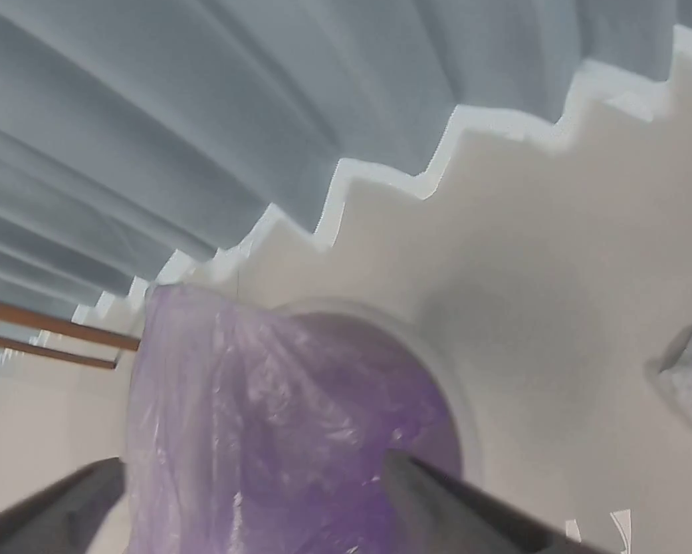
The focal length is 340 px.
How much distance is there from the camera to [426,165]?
0.509 meters

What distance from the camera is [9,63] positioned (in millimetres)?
246

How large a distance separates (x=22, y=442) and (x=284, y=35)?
1.753m

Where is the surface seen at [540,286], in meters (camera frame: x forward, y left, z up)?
(0.406, -0.236, -0.010)

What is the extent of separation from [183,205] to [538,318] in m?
0.536

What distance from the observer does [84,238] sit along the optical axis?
1.821 ft

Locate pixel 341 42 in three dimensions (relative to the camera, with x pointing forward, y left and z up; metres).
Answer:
(0.320, -0.006, 0.239)

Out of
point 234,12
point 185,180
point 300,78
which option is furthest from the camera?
point 185,180

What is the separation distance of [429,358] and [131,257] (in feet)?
2.253

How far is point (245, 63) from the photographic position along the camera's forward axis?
1.304ft

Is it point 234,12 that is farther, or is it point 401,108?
point 401,108

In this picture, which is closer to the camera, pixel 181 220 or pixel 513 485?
pixel 513 485

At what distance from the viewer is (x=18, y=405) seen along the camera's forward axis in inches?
43.17

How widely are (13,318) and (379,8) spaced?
620 millimetres

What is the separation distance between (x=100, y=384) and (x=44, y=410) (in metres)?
0.525

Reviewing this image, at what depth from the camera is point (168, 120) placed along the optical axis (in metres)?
0.326

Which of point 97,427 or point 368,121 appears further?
point 97,427

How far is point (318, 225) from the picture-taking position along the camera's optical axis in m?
0.602

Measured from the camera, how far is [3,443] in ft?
3.627

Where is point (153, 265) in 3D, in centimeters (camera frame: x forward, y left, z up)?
(69.7, 43.2, 3.0)

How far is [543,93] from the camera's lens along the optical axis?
0.400 meters

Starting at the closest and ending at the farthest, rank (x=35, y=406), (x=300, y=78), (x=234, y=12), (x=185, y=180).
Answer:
1. (x=234, y=12)
2. (x=300, y=78)
3. (x=185, y=180)
4. (x=35, y=406)

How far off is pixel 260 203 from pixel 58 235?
0.411 meters
